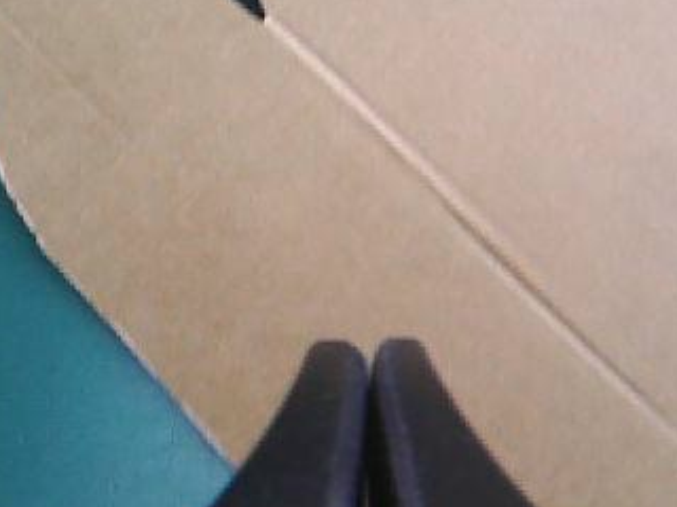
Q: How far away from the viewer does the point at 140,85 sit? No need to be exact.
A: 0.34 m
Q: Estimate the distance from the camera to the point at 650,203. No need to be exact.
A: 0.32 m
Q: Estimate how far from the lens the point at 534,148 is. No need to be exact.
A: 0.33 m
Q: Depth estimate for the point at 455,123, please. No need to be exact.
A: 0.33 m
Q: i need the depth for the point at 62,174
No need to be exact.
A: 0.33 m
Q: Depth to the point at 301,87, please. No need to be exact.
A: 0.34 m
